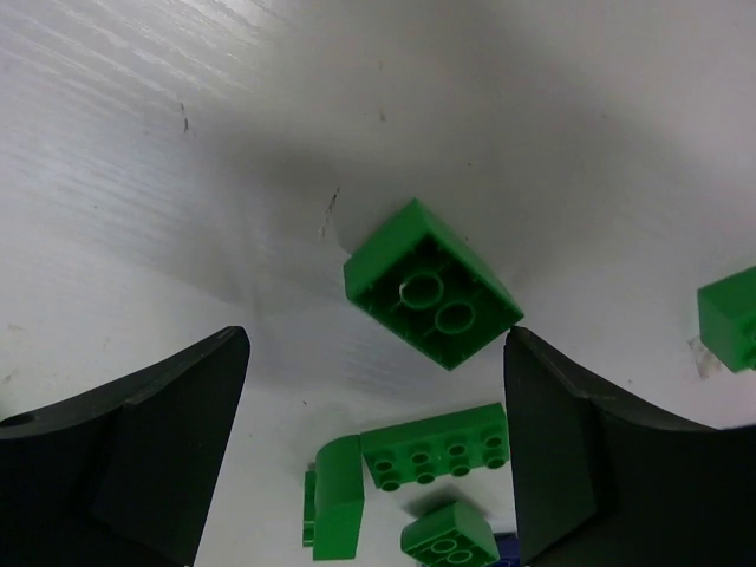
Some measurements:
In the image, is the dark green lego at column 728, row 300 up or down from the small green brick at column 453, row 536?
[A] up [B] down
[A] up
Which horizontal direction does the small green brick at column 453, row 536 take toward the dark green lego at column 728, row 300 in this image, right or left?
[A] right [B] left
[A] right
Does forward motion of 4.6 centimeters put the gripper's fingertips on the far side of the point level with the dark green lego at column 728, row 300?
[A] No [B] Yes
[B] Yes
